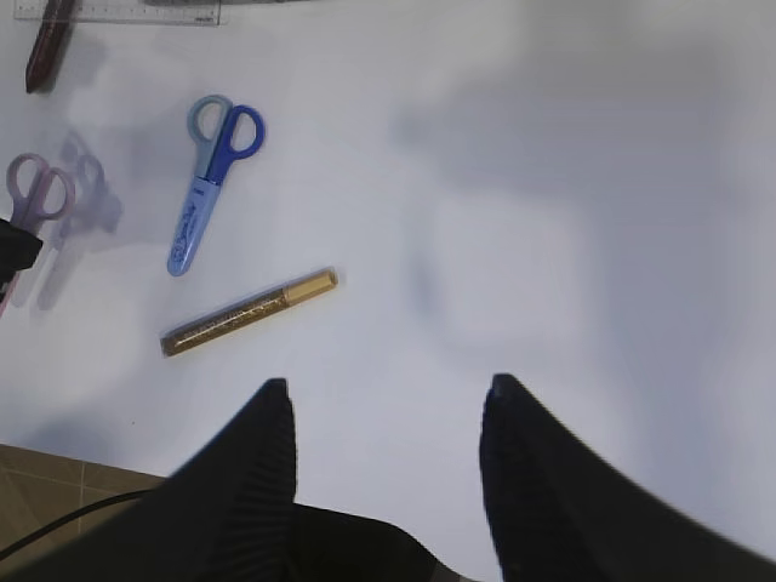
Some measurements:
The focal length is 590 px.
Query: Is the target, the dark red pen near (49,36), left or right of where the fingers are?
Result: left
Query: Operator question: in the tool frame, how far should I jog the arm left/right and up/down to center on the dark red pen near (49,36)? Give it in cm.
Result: left 22.7 centimeters, up 4.7 centimeters
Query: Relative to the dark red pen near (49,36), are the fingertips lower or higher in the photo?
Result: lower
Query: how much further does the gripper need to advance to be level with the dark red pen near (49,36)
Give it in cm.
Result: 35.4 centimeters
